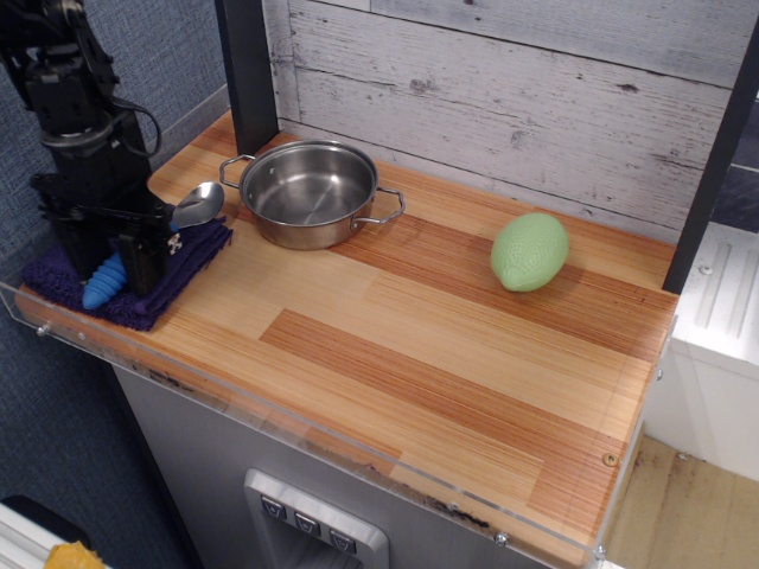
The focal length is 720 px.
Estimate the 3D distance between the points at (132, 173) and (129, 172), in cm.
0.2
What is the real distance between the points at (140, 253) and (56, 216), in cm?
6.2
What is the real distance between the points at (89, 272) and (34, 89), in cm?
13.5
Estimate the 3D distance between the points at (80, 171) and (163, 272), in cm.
8.7
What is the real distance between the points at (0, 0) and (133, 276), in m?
0.190
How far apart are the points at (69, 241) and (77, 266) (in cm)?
2.2
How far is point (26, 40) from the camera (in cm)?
35.1
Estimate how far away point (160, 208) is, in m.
0.417
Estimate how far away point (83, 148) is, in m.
0.389
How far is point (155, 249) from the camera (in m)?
0.430
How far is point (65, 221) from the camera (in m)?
0.440
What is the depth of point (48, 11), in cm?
32.6
